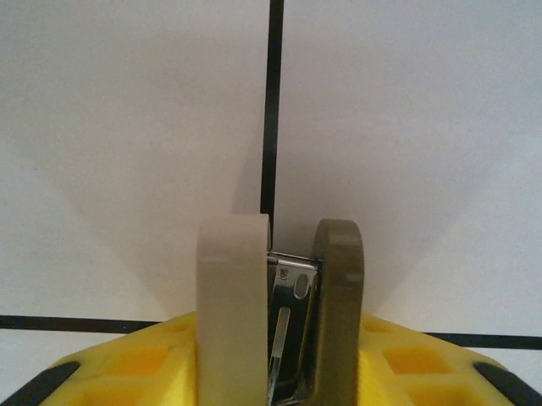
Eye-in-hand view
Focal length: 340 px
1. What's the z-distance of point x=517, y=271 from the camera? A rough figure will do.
Looks like 10 centimeters.
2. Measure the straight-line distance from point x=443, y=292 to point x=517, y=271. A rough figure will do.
About 2 centimeters.
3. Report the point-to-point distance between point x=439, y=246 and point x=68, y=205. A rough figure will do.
The distance is about 11 centimeters.
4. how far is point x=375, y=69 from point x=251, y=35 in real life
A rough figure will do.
It's about 4 centimeters.
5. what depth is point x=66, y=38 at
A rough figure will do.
9 centimeters, roughly.
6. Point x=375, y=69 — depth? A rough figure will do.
Roughly 9 centimeters from the viewpoint.
